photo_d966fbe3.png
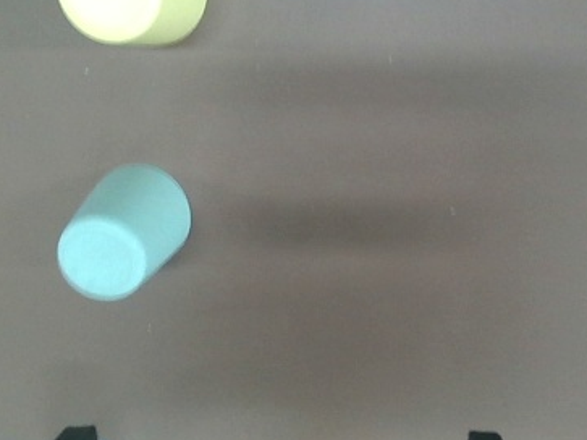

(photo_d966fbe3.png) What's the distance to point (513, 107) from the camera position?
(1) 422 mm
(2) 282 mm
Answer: (1) 422 mm
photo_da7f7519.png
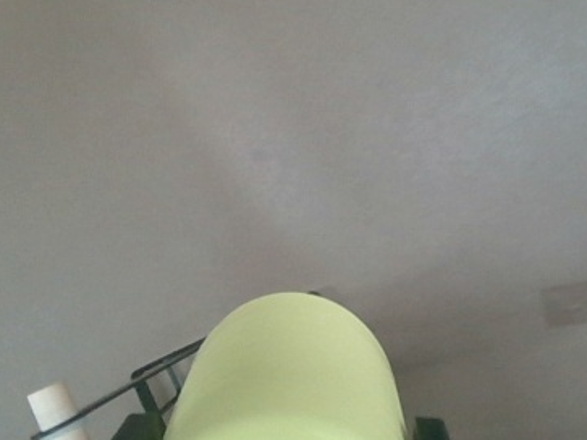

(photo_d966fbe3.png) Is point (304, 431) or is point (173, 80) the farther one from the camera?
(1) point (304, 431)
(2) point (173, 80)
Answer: (1) point (304, 431)
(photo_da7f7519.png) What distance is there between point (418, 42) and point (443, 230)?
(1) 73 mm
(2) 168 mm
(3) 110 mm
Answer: (3) 110 mm
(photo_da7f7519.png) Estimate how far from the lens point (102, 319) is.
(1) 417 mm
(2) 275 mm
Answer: (1) 417 mm
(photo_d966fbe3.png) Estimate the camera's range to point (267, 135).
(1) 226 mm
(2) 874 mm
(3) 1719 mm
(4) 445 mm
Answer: (4) 445 mm
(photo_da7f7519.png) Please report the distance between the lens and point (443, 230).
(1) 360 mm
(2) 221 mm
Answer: (1) 360 mm
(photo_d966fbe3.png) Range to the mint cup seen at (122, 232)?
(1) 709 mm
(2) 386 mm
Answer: (2) 386 mm
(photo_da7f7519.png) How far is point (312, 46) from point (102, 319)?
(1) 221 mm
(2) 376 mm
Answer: (1) 221 mm
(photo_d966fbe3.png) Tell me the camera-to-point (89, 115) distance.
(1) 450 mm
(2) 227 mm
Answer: (1) 450 mm
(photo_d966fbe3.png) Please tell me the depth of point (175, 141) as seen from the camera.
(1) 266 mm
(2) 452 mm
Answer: (2) 452 mm
